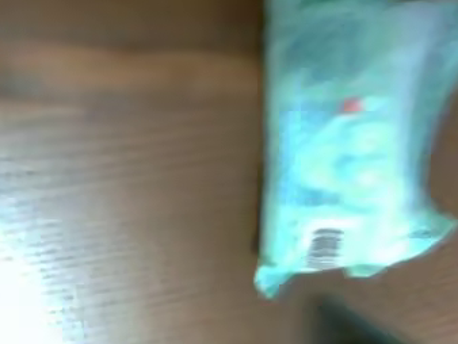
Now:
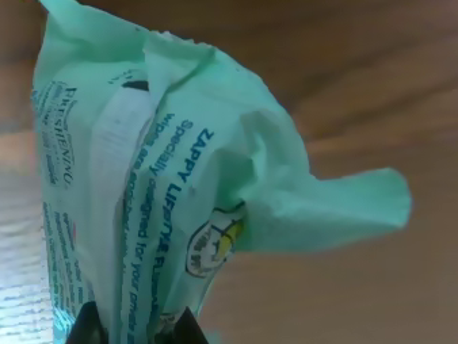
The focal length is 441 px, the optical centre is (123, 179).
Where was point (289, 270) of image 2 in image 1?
hidden
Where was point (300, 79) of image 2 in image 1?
hidden
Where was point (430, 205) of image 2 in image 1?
out of view
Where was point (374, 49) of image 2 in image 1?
out of view
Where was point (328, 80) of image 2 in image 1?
out of view
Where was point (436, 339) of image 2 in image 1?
out of view
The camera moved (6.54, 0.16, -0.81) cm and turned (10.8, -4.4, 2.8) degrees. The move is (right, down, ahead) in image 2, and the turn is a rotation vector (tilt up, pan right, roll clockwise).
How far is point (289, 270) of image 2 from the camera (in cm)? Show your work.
Match in image 1: hidden, so can't triangulate
Estimated depth ≈ 20.1 cm
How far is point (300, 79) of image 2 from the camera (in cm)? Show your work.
Match in image 1: hidden, so can't triangulate
Estimated depth ≈ 18.8 cm
